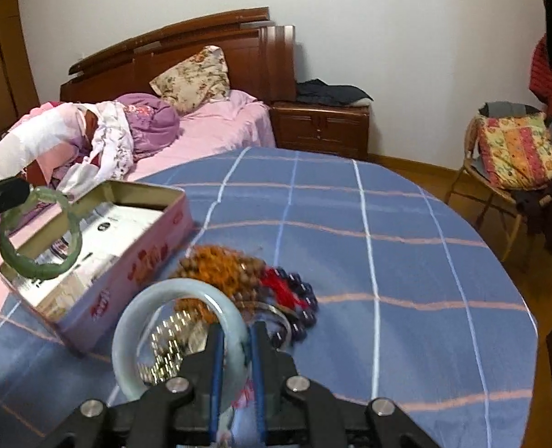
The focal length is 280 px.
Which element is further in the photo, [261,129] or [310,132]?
[310,132]

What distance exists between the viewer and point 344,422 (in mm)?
62

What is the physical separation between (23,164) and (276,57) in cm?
132.9

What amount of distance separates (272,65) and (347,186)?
134.6 centimetres

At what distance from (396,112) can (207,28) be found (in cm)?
128.5

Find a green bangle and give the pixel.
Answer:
(39, 233)

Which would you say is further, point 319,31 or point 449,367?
point 319,31

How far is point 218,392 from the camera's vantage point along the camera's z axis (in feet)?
0.234

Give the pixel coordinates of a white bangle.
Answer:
(168, 296)

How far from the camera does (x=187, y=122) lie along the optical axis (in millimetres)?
1288

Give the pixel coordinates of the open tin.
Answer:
(133, 240)

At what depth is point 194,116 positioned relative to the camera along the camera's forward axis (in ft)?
4.419

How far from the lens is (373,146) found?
1.781 m

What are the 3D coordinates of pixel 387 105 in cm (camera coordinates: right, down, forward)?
(73.5, -77.2, 159.9)

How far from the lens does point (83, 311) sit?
17.1cm

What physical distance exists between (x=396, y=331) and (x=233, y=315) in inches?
5.55

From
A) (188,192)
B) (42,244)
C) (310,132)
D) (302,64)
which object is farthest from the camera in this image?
(302,64)

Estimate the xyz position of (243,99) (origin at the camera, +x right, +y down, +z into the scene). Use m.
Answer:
(-0.160, -0.700, 1.449)

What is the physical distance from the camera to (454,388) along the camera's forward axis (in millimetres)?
143

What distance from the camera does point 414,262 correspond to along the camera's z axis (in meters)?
0.248

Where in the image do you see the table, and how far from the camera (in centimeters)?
[425,268], 24.1 centimeters
